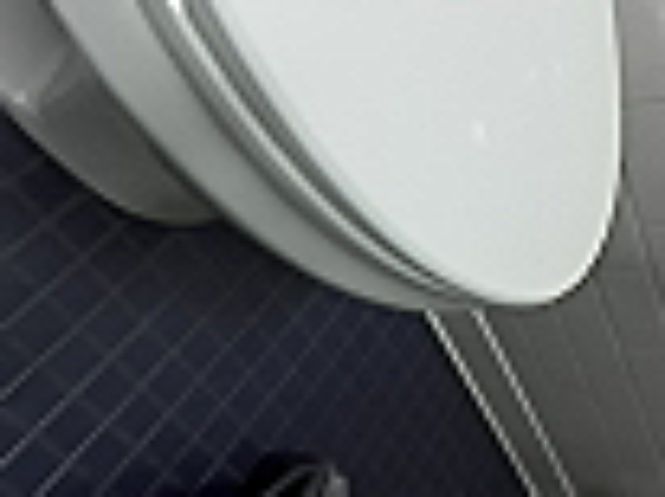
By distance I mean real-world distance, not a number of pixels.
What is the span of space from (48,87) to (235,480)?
0.508 m

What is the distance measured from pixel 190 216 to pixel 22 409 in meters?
0.259

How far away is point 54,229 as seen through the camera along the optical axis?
63.3 cm

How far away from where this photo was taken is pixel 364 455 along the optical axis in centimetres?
91.0

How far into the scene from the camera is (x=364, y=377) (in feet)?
2.995

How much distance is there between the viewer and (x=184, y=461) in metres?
0.718

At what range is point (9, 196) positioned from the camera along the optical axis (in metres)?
0.609

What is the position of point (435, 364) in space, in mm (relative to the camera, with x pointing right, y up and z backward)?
(190, -213, -1036)

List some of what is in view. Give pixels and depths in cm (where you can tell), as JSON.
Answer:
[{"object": "lid", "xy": [409, 100]}, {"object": "floor", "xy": [100, 364], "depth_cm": 65.9}]

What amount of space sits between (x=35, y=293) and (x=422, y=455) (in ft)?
2.231

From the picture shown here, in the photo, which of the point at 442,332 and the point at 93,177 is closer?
the point at 93,177

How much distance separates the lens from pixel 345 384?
2.903ft

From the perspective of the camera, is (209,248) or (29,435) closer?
(29,435)

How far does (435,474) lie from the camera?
102.8 cm

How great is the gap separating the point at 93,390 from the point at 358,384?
1.290ft

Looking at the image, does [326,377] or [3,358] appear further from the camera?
[326,377]

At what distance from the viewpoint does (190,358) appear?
0.725 metres

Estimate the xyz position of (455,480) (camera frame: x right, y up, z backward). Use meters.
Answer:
(0.234, -0.443, -1.066)
